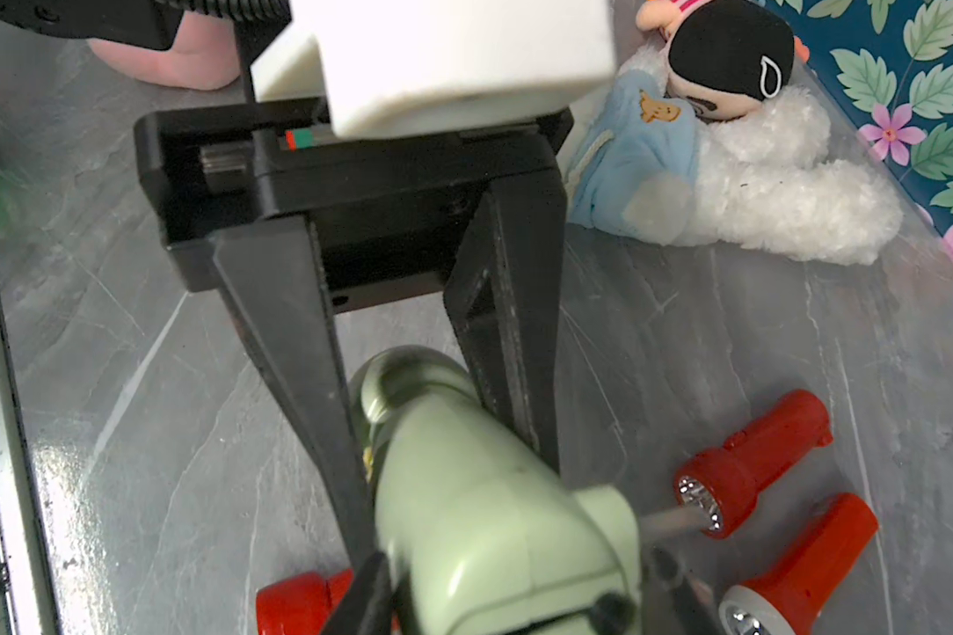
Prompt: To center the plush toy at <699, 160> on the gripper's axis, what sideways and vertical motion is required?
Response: Go 131 millimeters to the right and 43 millimeters down.

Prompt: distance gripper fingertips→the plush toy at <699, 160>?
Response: It's 352 millimeters.

